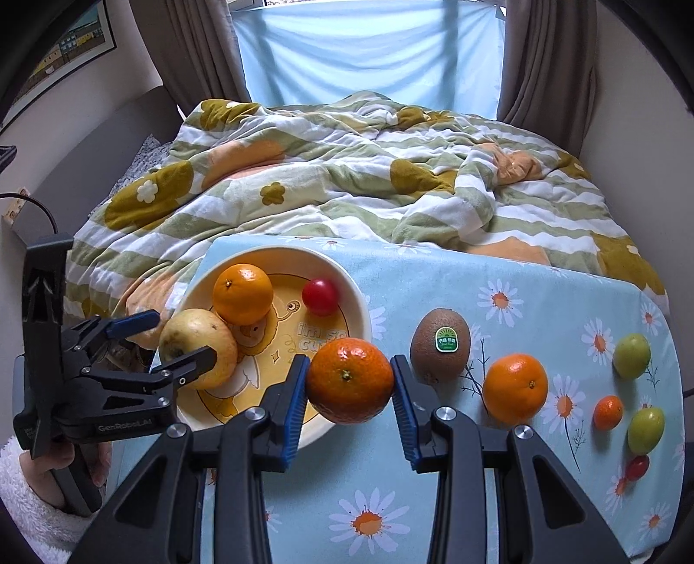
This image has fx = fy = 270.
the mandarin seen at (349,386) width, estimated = 3.6 centimetres
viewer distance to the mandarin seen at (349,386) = 9.6 centimetres
